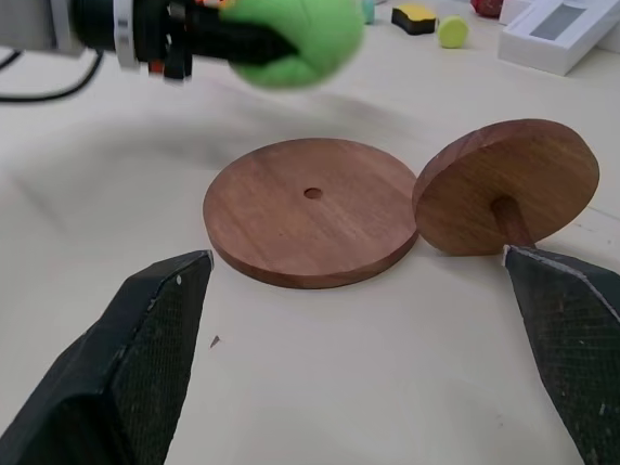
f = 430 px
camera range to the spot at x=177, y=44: 11 in.
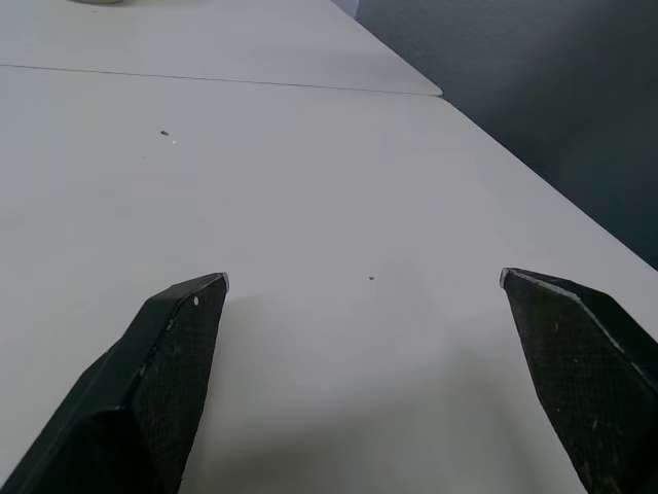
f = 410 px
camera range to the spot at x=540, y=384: 3 in.
